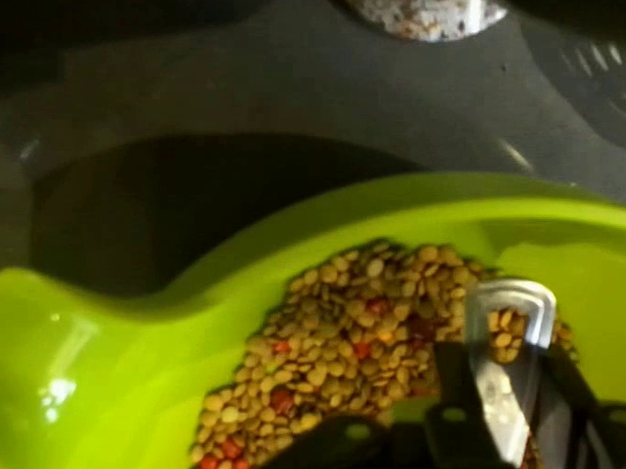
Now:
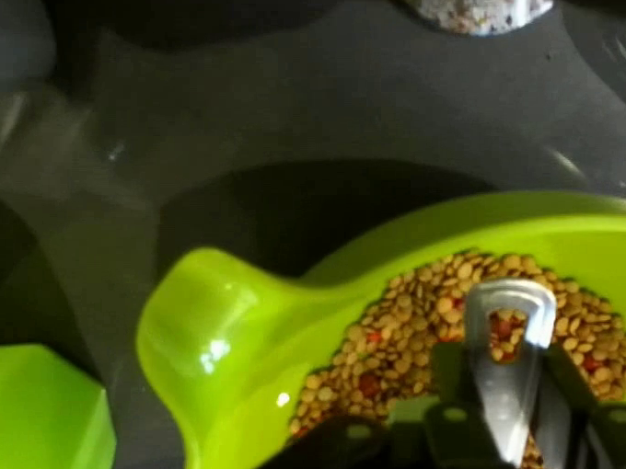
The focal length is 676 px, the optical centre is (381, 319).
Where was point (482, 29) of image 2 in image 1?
[432, 35]
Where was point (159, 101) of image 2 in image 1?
[58, 101]
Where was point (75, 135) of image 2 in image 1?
out of view
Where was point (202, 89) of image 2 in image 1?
[108, 89]
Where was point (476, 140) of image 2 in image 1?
[423, 155]
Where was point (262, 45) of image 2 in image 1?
[180, 41]
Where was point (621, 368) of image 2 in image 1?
hidden
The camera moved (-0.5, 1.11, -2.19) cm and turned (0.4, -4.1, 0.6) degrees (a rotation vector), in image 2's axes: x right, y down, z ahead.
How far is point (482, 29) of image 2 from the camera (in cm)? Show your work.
In image 1: (432, 35)
Lens distortion: small
Corrected for the turn = (432, 35) rotated by (-0.4, 4.1, -0.6) degrees = (478, 38)
Shift in y = 38 - 29 = 9 px, too small to triangulate
Estimated depth ≈ 20.1 cm
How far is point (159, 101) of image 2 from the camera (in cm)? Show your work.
In image 1: (58, 101)
Lens distortion: small
Corrected for the turn = (58, 101) rotated by (-0.4, 4.1, -0.6) degrees = (114, 116)
Shift in x = 114 - 159 = -45 px
Pixels from centre = 114 - 381 = -267 px
Depth = (focal length × move right - pixels from centre × move ahead) / shift = (676 × (-0.5) - (-267) × (-2.19)) / (-45) = (-338 - 584.73) / (-45) = -922.73 / (-45) = 20.5 cm
